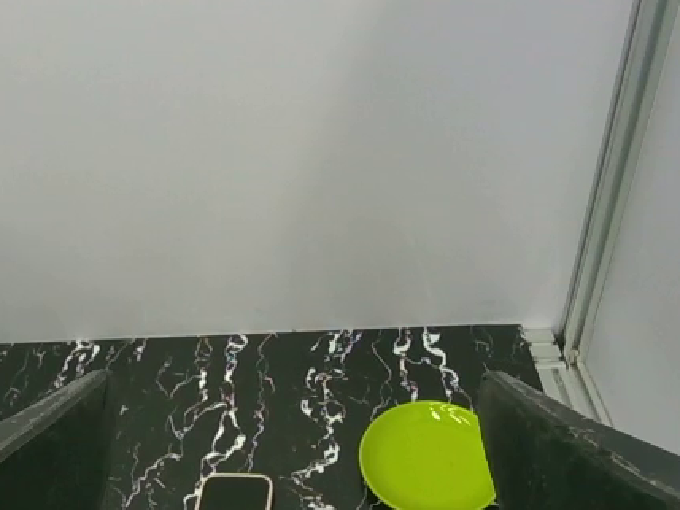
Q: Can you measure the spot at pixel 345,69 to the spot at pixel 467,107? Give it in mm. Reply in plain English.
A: Between the spot at pixel 345,69 and the spot at pixel 467,107, the distance is 134 mm.
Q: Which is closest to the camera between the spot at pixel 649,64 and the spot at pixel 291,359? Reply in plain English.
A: The nearer to the camera, of the spot at pixel 649,64 and the spot at pixel 291,359, is the spot at pixel 649,64.
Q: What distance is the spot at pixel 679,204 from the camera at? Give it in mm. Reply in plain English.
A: The spot at pixel 679,204 has a depth from the camera of 587 mm.
